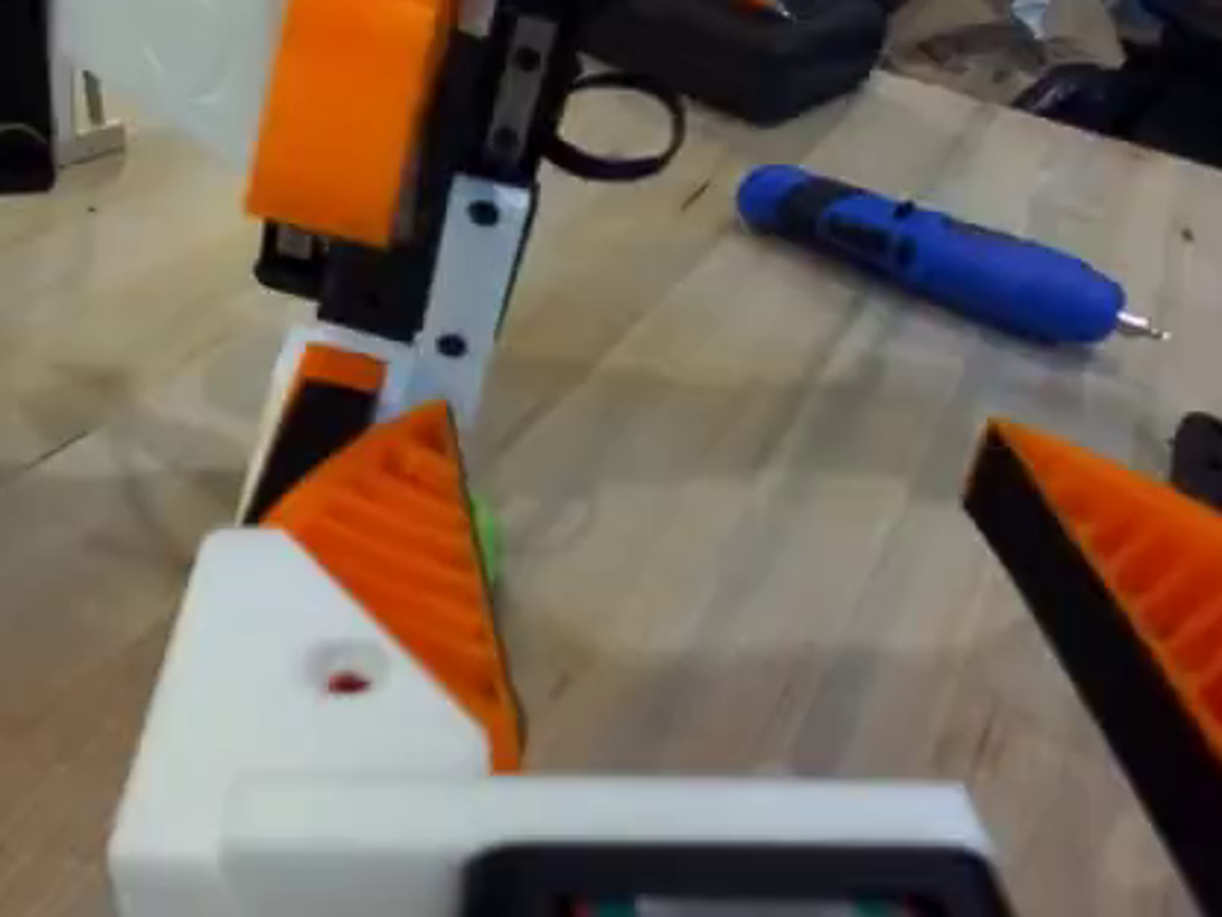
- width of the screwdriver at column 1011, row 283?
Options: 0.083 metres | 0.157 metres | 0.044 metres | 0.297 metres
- 0.044 metres
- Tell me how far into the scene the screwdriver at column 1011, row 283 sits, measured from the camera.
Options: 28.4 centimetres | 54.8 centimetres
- 54.8 centimetres
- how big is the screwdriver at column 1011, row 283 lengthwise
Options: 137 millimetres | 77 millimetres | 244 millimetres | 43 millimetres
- 244 millimetres
